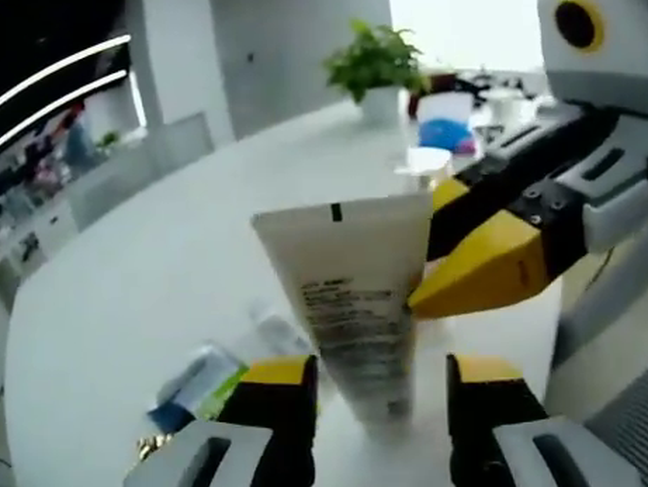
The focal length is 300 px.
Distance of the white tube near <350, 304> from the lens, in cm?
10.5 cm
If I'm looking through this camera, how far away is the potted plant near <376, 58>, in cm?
81.1 cm
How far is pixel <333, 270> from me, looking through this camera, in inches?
3.8 in
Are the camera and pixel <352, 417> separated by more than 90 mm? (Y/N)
Y
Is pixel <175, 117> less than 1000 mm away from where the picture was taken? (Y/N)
N
